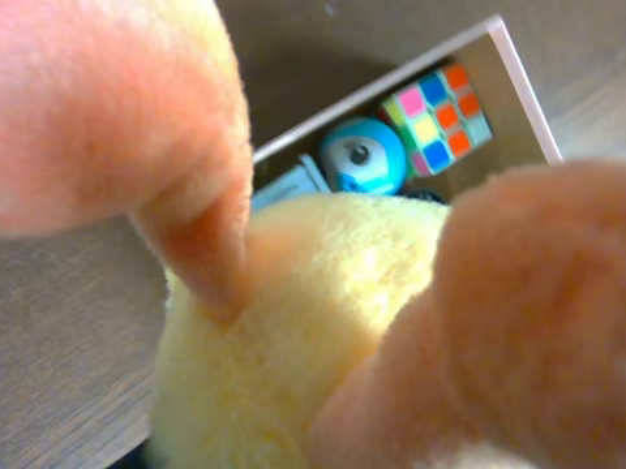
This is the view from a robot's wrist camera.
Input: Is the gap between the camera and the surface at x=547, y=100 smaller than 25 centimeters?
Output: Nope.
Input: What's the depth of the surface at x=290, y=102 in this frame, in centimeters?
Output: Roughly 30.7 centimeters from the viewpoint.
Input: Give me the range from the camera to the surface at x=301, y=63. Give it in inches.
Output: 12.1 inches or so.
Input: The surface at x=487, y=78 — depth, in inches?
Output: I'd estimate 9.9 inches.
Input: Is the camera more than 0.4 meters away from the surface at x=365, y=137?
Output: Nope.
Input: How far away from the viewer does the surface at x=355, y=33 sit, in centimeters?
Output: Around 31.4 centimeters.
